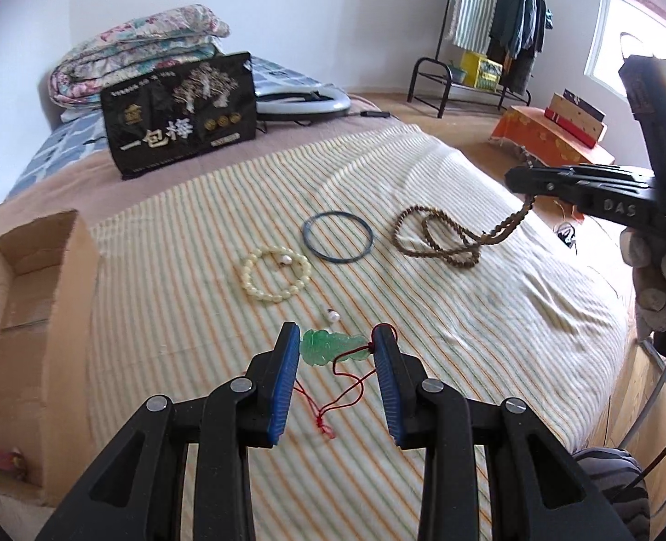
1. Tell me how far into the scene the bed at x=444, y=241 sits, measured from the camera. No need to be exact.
Somewhere near 12 in.
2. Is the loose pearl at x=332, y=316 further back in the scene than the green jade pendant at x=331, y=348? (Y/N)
Y
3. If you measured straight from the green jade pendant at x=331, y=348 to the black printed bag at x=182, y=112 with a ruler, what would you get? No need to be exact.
About 16 in, straight-line.
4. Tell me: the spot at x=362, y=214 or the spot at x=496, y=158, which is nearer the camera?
The closer one is the spot at x=362, y=214.
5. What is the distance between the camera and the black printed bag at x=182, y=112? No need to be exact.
13 in.
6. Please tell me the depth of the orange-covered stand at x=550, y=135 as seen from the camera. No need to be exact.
The orange-covered stand at x=550, y=135 sits about 43 in away.
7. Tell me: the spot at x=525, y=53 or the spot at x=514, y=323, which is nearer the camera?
Pretty sure it's the spot at x=514, y=323.
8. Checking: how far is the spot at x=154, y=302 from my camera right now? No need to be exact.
It's roughly 8 in from the lens.
